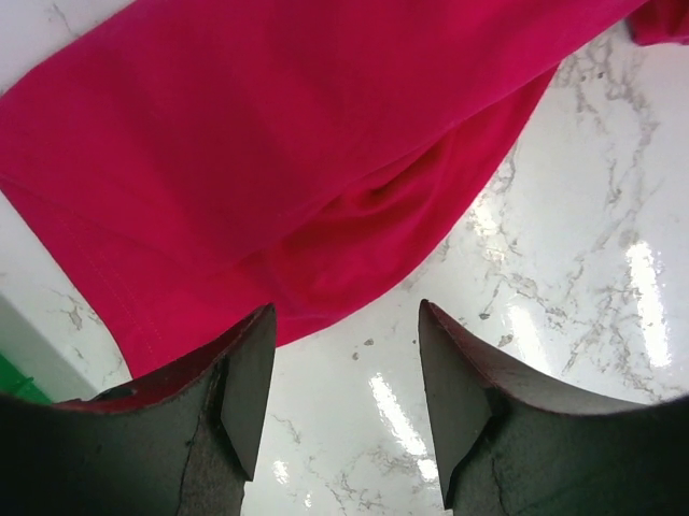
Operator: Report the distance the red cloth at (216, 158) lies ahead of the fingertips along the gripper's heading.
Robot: ~0.066m
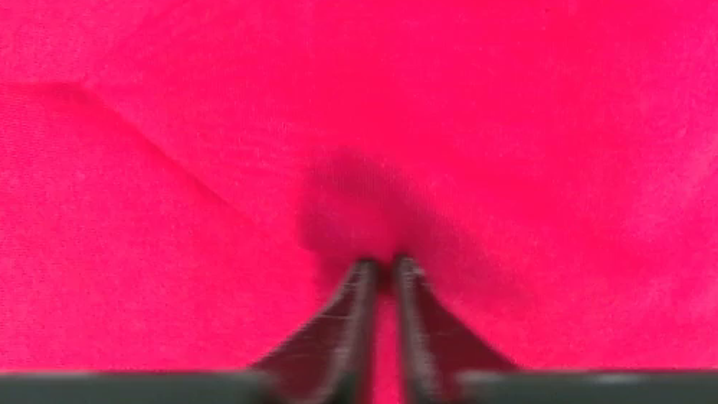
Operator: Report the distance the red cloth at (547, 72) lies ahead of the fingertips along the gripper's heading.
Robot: ~0.040m
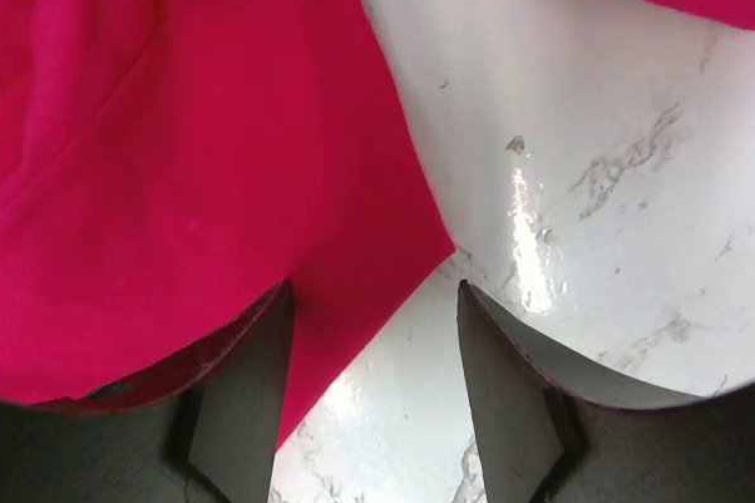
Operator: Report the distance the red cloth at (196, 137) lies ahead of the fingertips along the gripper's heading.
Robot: ~0.037m
